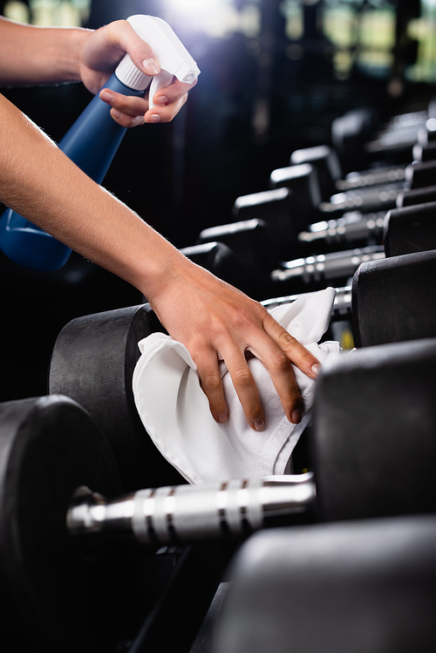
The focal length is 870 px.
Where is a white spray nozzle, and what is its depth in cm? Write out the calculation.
Position in the image: (163, 54)
Opposite edges: (151, 16), (152, 107)
Apparent size = sqrt((152 - 151)**2 + (107 - 16)**2) = 91 px
True size ~ 8.1 cm
Depth = focal length * true size / apparent size = 870 * 8.1 / 91 = 77.4 cm
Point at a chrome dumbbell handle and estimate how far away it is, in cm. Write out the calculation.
Position in the image: (193, 509)
Opposite edges: (67, 521), (315, 495)
Apparent size = sqrt((315 - 67)**2 + (521 - 495)**2) = 249 px
True size ~ 14.7 cm
Depth = focal length * true size / apparent size = 870 * 14.7 / 249 = 51.4 cm
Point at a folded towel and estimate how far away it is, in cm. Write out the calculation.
Position in the image: (192, 411)
Opposite edges: (155, 443), (335, 342)
Apparent size = sqrt((335 - 155)**2 + (443 - 342)**2) = 206 px
True size ~ 14.6 cm
Depth = focal length * true size / apparent size = 870 * 14.6 / 206 = 61.7 cm
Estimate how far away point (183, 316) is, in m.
0.644
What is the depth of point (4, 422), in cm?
49.3
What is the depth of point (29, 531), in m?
0.476
